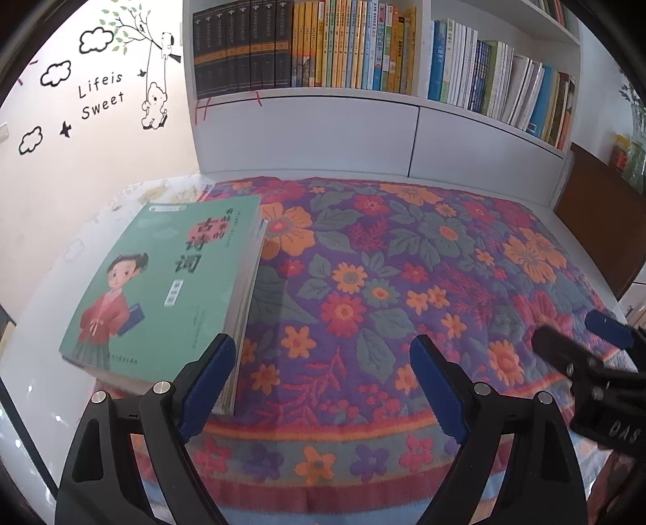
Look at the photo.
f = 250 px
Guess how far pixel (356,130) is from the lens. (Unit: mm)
462 millimetres
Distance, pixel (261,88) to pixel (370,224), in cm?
37.7 centimetres
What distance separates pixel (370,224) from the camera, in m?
0.349 metres
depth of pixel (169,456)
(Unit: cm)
4.0 centimetres
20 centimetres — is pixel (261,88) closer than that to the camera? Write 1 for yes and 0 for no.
0
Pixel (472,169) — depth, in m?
0.487 metres
